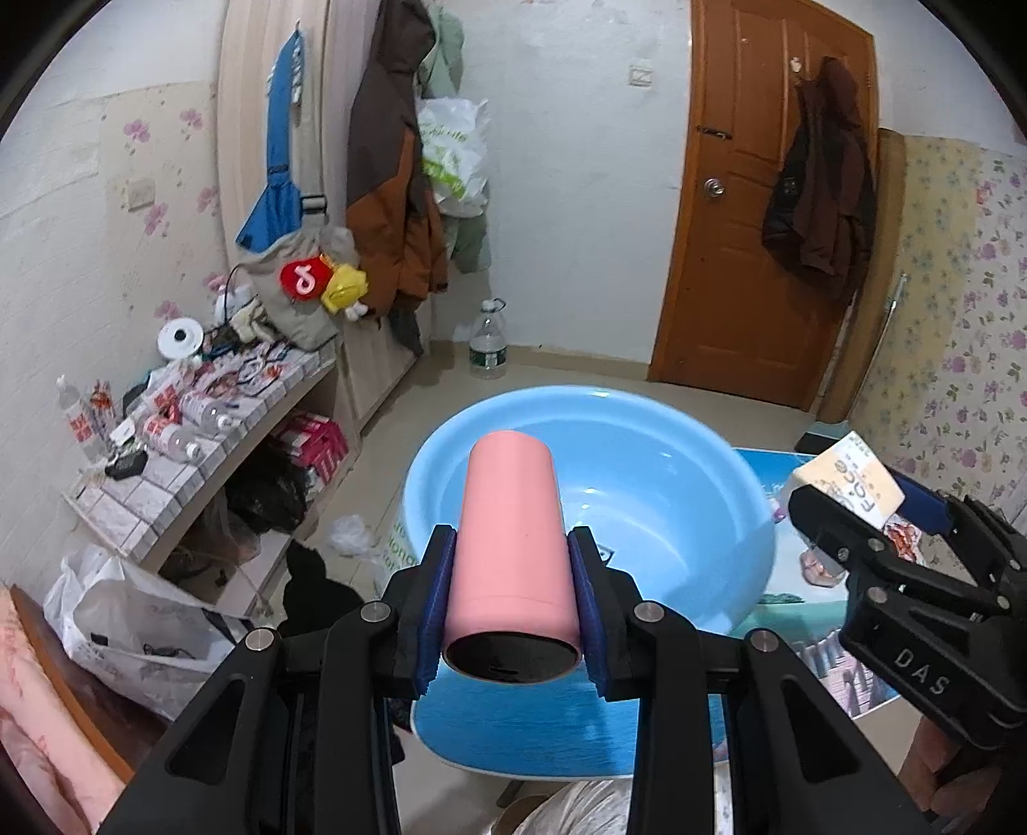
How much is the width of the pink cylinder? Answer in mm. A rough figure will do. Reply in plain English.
Width-wise, the pink cylinder comes in at 30mm.
